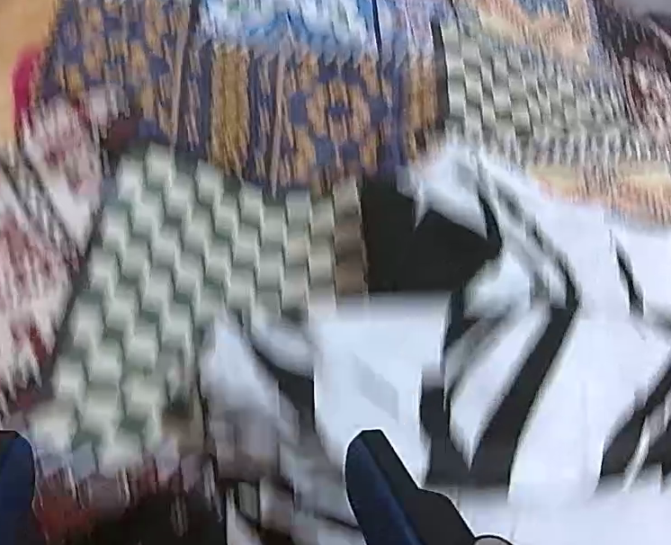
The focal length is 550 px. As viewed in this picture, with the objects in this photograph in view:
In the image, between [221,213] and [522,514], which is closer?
[522,514]

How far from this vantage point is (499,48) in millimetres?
407

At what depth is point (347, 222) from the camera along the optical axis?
0.31 meters

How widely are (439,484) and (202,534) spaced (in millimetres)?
87

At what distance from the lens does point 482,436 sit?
0.19 meters

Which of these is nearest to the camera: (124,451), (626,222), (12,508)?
(12,508)

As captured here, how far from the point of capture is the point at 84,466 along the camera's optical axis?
18.1cm

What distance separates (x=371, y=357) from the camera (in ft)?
0.68

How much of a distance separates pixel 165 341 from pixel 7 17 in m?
0.28

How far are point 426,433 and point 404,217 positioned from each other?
0.326 ft

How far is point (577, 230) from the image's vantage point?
274mm

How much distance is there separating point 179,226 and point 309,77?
154mm

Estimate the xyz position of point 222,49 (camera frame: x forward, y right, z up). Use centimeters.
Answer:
(35.9, -7.2, 15.7)

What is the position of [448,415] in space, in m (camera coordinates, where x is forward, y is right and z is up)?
(0.196, 0.043, -0.051)

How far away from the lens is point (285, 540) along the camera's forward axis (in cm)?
16.6

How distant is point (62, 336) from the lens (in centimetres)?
23.4

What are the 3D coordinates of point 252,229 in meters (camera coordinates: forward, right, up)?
(0.319, -0.048, 0.025)

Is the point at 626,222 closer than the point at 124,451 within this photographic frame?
No

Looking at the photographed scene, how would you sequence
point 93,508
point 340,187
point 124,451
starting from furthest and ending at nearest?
point 340,187
point 124,451
point 93,508

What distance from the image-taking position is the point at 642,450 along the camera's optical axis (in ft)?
0.67

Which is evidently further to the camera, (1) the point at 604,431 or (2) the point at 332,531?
(1) the point at 604,431

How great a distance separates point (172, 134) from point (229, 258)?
78mm

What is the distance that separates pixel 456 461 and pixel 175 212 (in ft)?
0.64
